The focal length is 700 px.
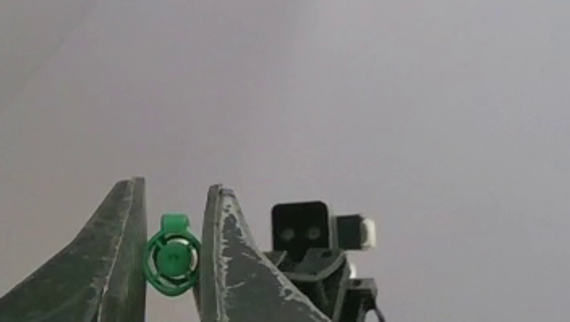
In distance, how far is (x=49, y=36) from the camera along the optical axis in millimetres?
965

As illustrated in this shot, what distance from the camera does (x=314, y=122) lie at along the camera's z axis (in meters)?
0.90

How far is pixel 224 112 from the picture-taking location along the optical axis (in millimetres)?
926

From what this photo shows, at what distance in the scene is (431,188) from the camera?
2.785 feet

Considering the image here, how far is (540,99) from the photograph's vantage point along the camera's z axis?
83.1 centimetres

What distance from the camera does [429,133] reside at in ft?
2.81

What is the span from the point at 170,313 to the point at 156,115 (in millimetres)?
842

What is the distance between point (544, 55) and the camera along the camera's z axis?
834mm

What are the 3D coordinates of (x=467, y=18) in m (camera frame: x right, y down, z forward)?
(0.220, -0.175, 0.861)

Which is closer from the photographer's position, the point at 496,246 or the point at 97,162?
the point at 496,246

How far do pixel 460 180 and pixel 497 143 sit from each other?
61 mm

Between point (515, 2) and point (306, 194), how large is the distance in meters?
0.34

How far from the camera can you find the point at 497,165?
0.83m

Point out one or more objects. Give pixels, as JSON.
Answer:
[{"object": "green marker cap", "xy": [174, 256]}]

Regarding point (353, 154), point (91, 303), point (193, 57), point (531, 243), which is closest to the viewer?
point (91, 303)

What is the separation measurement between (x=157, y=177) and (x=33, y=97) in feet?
0.80

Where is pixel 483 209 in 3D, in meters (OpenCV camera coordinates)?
(0.224, 0.053, 0.833)

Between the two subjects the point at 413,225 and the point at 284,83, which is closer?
the point at 413,225
